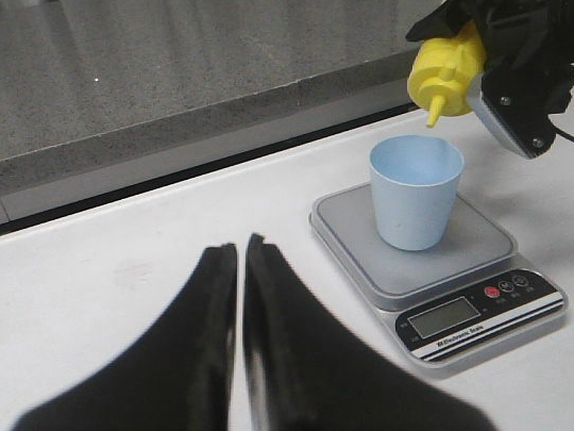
Operator: What is the distance between the scale near (x=465, y=298) and the cup near (x=415, y=170), measured point to point? (in millimeters) Roughly is fine. Answer in JSON.
Robot: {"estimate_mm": 115}
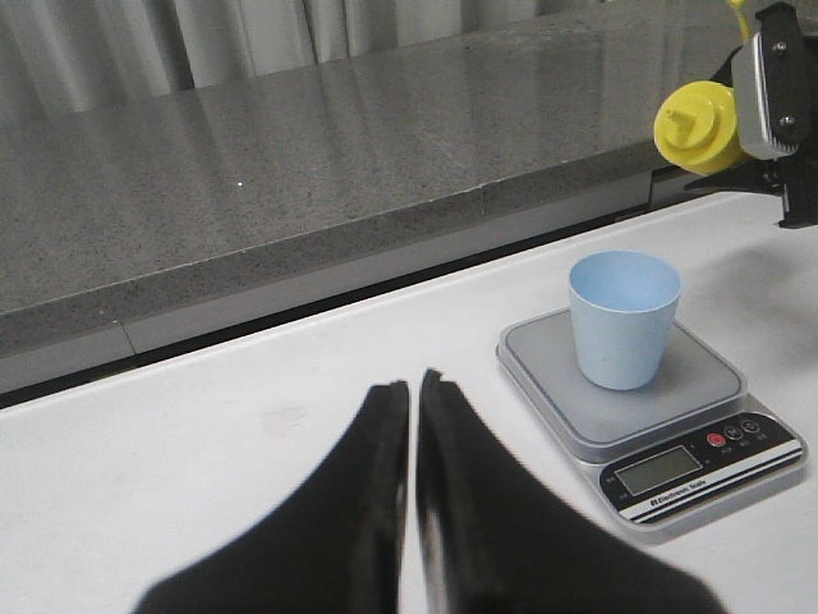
Operator: What is the distance between the scale near (x=680, y=450) and the cup near (x=626, y=291), measured point to point? (in millimeters) Roughly is fine. Answer in JSON.
Robot: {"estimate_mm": 117}
